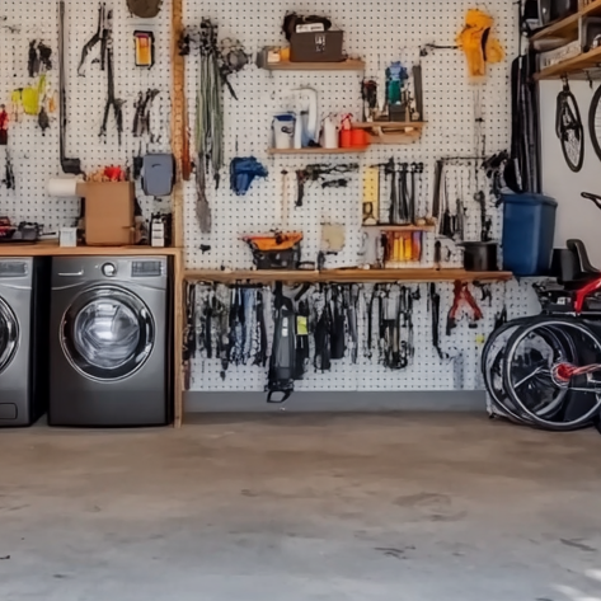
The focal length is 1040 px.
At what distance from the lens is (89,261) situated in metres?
6.00

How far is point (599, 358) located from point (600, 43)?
1.78 meters

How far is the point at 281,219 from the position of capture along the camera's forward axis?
6.83 metres

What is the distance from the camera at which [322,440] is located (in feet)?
19.5

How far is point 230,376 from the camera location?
693 centimetres

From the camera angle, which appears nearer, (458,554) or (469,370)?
(458,554)

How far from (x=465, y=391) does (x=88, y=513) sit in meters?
3.26

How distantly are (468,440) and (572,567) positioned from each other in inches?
84.6

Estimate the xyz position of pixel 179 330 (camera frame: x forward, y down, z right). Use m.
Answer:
(6.19, 0.18, -0.72)

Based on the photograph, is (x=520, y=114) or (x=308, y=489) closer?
(x=308, y=489)

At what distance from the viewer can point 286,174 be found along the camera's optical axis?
268 inches

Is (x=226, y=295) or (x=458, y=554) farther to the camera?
(x=226, y=295)

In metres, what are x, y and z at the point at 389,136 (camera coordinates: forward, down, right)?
(6.78, -1.07, 0.58)

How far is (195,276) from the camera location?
6441 millimetres

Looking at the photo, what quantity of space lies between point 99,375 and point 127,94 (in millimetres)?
1884

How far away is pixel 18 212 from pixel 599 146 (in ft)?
12.3

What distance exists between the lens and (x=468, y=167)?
22.7ft

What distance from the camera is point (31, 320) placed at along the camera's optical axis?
600 centimetres

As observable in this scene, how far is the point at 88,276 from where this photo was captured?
19.7 feet

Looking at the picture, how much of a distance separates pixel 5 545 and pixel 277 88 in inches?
147

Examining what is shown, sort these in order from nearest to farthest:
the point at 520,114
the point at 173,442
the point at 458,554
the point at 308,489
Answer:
the point at 458,554 → the point at 308,489 → the point at 173,442 → the point at 520,114

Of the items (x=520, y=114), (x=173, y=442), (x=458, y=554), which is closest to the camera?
(x=458, y=554)

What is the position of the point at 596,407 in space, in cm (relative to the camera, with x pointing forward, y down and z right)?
(597, 58, 163)
